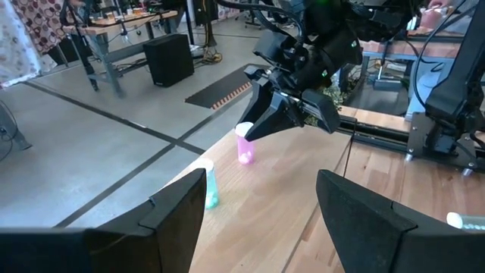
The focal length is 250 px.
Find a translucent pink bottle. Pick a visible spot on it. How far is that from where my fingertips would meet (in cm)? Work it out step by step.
Where the fingertips would meet: at (266, 181), depth ≈ 11.0 cm
Translucent pink bottle: at (245, 145), depth ≈ 36.1 cm
Ahead = object depth − fingertip depth = 36.1 − 11.0 = 25.1 cm
Right of the fingertips ≈ -0.9 cm
Down from the fingertips ≈ -0.9 cm
Total distance = √(ahead² + right² + down²) = √(25.1² + (-0.9)² + (-0.9)²) = 25.1 cm
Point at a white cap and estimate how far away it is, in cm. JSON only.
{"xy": [243, 127], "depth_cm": 35.9}
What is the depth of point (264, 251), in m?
0.26
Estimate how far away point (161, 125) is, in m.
2.44
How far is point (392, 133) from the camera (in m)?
0.63
